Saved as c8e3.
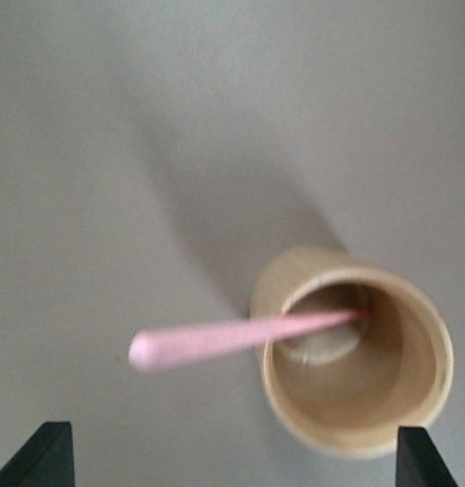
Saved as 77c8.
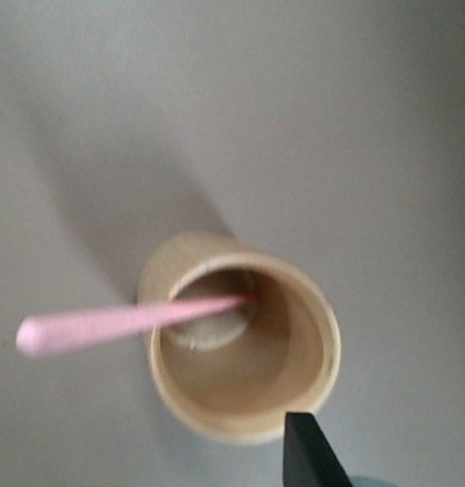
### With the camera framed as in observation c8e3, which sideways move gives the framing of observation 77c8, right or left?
right

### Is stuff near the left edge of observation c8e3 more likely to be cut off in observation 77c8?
yes

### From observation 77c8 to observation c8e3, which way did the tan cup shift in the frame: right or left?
right

